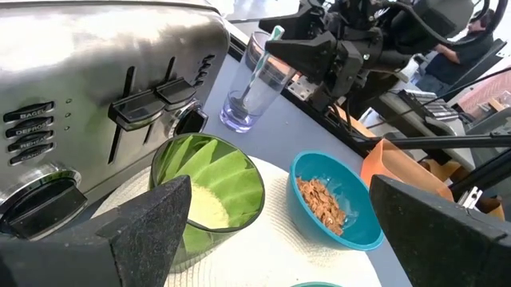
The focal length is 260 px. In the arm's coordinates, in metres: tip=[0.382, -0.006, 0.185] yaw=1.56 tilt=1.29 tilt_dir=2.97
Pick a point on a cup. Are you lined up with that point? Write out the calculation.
Cup: pixel (249, 100)
Spot straight below the gripper: below the picture
Offset right in the picture ≈ 0.035 m
Offset up in the picture ≈ 0.295 m
Picture right, in the arm's axes = (cos(yaw), sin(yaw)) = (cos(1.56), sin(1.56)) = (0.011, 1.000)
Picture up, in the arm's axes = (-sin(yaw), cos(yaw)) = (-1.000, 0.011)
Move = offset right · picture right + offset up · picture up = 0.035 · (0.011, 1.000) + 0.295 · (-1.000, 0.011) = (-0.295, 0.038) m
Goal = tip + move = (0.382, -0.006) + (-0.295, 0.038) = (0.087, 0.032) m
Length of the move = √((-0.295)² + 0.038²) = 0.297 m
Lined up (within 0.02 m)? 0.297 ≥ 0.02, so no
